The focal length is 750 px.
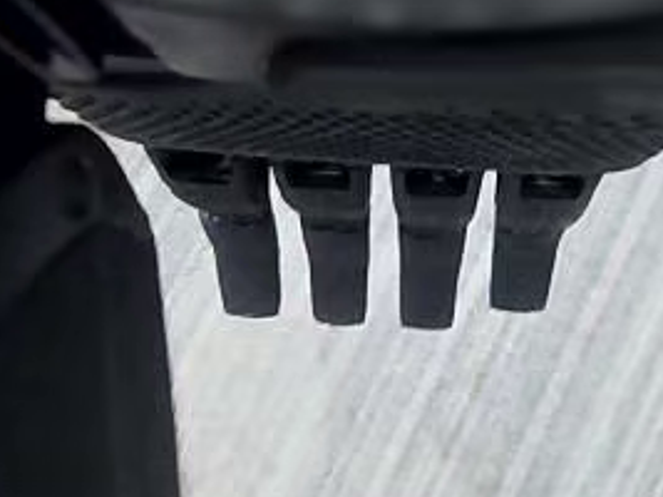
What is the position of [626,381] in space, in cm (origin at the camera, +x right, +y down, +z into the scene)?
(25.6, 11.5, 61.9)

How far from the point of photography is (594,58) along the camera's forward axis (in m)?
0.065

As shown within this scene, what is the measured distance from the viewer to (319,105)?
0.250 ft

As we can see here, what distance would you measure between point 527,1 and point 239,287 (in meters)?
0.106

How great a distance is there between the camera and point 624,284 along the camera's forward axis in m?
0.636

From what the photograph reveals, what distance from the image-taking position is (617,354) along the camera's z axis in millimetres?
628

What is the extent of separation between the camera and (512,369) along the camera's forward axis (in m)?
0.668

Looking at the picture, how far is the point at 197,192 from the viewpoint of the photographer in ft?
0.396

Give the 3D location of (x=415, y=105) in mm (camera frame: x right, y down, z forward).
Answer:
(9, -14, 75)

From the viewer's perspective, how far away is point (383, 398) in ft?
2.371

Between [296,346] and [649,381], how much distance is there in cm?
35.1

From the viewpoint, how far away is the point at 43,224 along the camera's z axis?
0.067 metres

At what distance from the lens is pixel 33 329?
0.064 meters

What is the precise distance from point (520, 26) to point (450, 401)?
65.5cm

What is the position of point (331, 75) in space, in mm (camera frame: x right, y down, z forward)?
(0, -16, 69)
